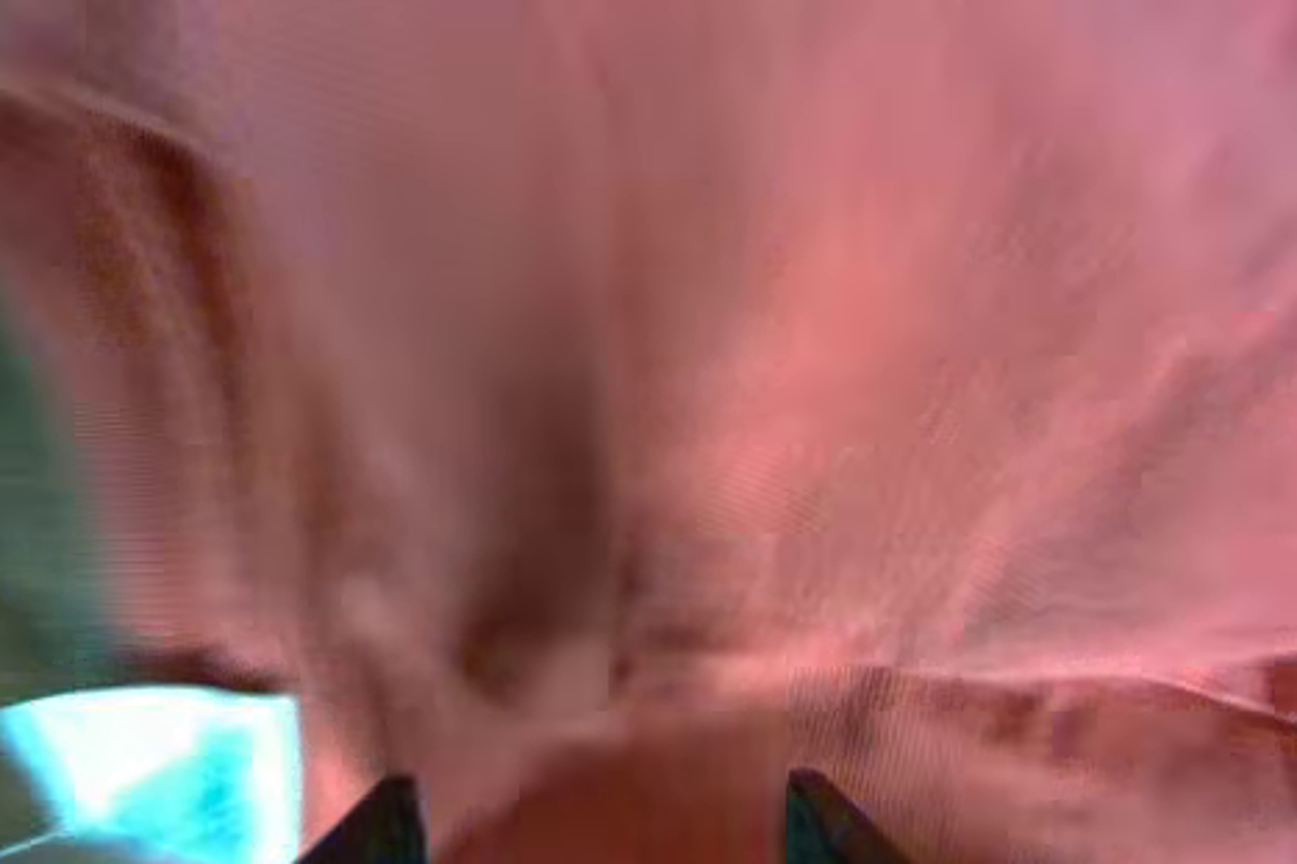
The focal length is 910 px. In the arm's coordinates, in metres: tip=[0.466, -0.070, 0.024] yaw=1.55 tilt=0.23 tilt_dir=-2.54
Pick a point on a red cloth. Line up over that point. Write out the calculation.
Red cloth: at (754, 387)
Spot straight below the gripper: (636, 683)
Error right in the picture ≈ 0.014 m
Error up in the picture ≈ 0.041 m
Picture right, in the arm's axes = (cos(yaw), sin(yaw)) = (cos(1.55), sin(1.55)) = (0.021, 1.000)
Picture up, in the arm's axes = (-sin(yaw), cos(yaw)) = (-1.000, 0.021)
Move = error right × picture right + error up × picture up = 0.014 × (0.021, 1.000) + 0.041 × (-1.000, 0.021) = (-0.041, 0.015) m
Goal = tip + move = (0.466, -0.070) + (-0.041, 0.015) = (0.425, -0.055) m
Distance to move = √((-0.041)² + 0.015²) = 0.044 m
Lined up to begin with (within 0.02 m)? 0.044 ≥ 0.02, so no
